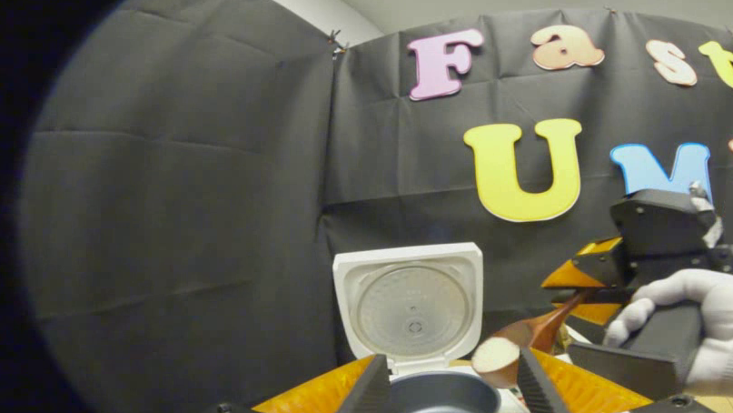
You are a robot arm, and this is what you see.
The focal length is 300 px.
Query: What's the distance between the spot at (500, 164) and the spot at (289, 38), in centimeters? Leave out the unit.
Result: 98.2
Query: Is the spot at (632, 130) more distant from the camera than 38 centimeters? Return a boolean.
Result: True
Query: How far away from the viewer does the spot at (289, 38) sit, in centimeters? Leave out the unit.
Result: 96.5
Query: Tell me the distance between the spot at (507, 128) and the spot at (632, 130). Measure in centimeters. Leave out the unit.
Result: 41.1
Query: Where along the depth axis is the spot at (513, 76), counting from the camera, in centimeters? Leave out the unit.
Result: 79.7
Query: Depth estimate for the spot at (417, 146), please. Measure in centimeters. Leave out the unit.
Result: 92.4
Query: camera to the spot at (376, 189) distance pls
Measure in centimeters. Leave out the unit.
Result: 96.2
